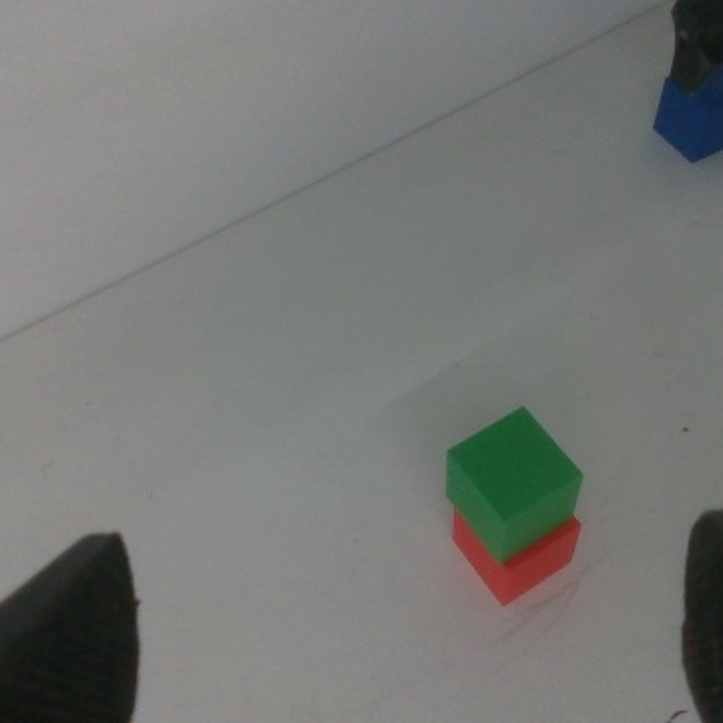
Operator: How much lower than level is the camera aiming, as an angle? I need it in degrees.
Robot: 52 degrees
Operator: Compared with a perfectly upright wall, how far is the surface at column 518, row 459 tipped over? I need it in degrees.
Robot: 84 degrees
